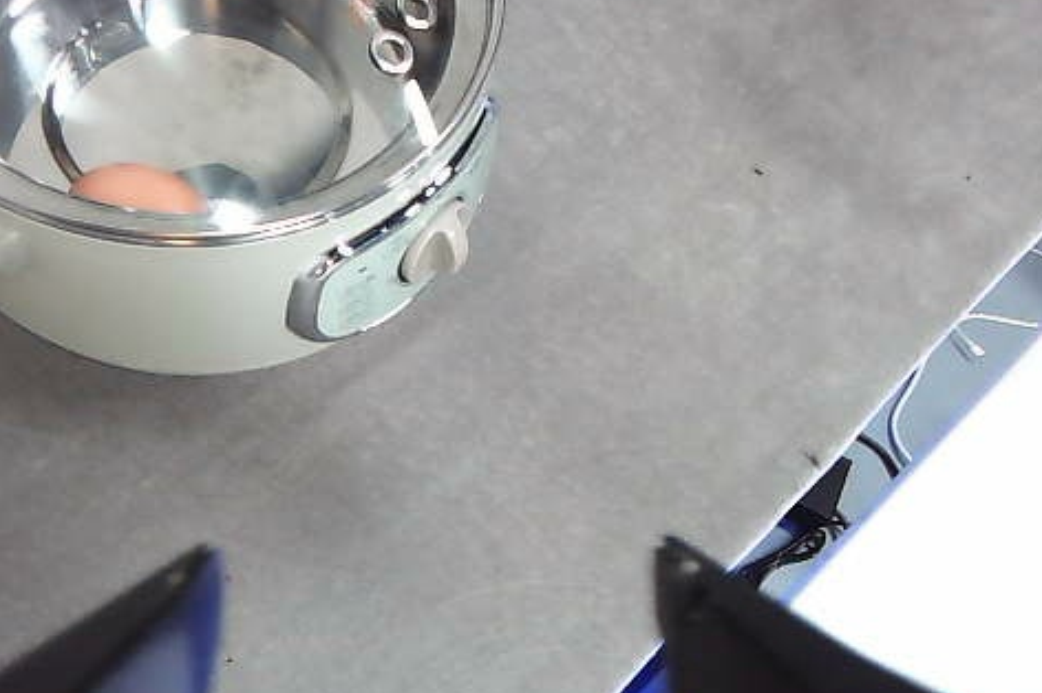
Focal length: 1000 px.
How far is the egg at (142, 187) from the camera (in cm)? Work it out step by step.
Real span ≈ 4.6 cm
Edges: (82, 176), (206, 199)
Span in pixels = √((206 − 82)² + (199 − 176)²) = 126 px
Depth = focal length × real span / span in pixels = 1000 × 4.6 / 126 = 36.5 cm
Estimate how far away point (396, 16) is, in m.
0.43
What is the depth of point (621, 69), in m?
0.56
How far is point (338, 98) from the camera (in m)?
0.49
